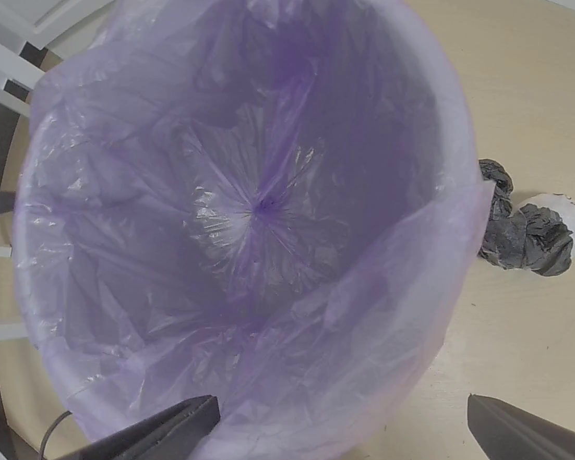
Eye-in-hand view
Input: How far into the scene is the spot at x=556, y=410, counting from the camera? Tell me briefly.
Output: Close to 19.2 centimeters.
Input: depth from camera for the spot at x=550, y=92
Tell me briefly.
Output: Somewhere near 26.9 centimeters.
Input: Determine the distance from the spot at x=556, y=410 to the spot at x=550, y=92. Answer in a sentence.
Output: It comes to 46.4 centimeters.
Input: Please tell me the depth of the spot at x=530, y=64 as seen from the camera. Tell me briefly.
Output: 28.4 centimeters, roughly.
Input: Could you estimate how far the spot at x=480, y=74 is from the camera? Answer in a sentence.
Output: It's 30.5 centimeters away.
